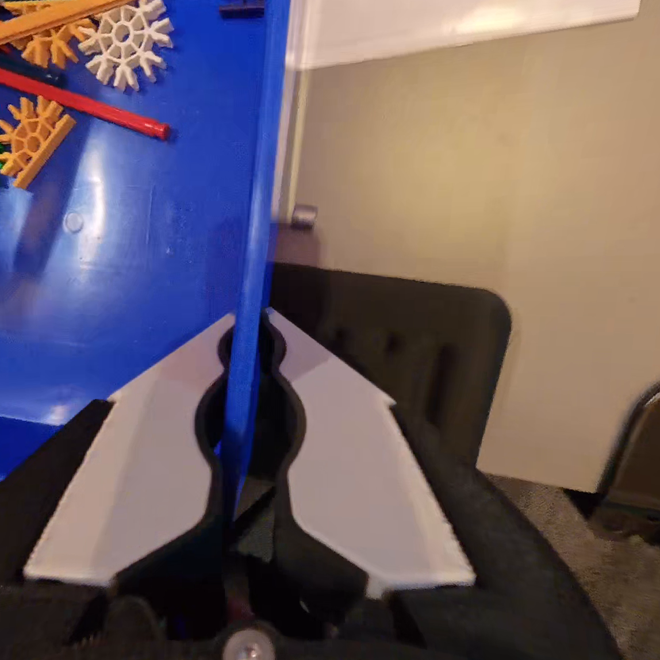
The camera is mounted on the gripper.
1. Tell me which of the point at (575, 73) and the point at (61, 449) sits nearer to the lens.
point at (61, 449)
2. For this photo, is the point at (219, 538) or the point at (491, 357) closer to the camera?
point at (219, 538)
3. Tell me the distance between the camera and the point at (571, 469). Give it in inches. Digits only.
8.7
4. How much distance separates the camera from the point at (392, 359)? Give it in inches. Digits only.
7.7
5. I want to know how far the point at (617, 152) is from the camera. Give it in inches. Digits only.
7.5
